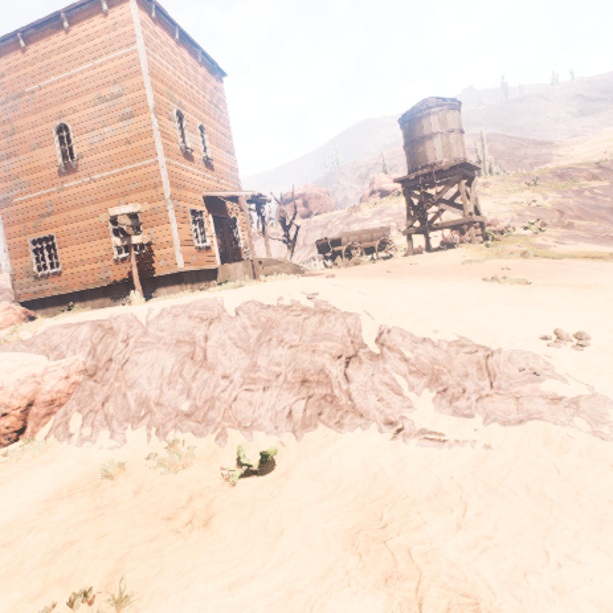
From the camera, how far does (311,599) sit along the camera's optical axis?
3480 mm

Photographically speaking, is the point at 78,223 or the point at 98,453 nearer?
the point at 98,453

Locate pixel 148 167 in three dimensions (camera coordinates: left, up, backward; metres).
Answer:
(5.77, 5.08, -14.75)

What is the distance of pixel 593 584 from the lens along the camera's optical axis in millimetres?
3348

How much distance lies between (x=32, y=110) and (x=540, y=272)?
18996mm

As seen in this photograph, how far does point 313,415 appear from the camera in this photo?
21.6ft

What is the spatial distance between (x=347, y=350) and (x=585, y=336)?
3.50m

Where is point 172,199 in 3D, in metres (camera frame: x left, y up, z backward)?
(4.94, 3.95, -14.96)

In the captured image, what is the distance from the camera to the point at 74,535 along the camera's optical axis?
4769mm

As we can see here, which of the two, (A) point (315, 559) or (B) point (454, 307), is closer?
(A) point (315, 559)

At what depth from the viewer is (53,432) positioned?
26.7ft

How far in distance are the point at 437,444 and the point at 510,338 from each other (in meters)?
2.31

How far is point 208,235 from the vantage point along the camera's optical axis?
17.4 m

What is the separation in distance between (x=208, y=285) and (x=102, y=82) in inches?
335

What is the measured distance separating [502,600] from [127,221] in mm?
13062

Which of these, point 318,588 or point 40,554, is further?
point 40,554

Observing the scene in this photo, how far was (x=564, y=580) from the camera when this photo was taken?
11.3 ft

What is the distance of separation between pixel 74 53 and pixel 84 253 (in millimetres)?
7462

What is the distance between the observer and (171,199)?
14.8 metres

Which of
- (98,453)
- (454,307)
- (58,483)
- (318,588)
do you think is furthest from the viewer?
(454,307)

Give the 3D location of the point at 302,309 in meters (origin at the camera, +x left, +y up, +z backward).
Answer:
(0.12, -0.04, -8.30)

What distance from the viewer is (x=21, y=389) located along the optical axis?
26.8 ft

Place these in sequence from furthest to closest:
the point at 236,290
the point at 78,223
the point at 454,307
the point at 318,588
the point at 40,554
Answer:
the point at 78,223 > the point at 236,290 > the point at 454,307 > the point at 40,554 > the point at 318,588
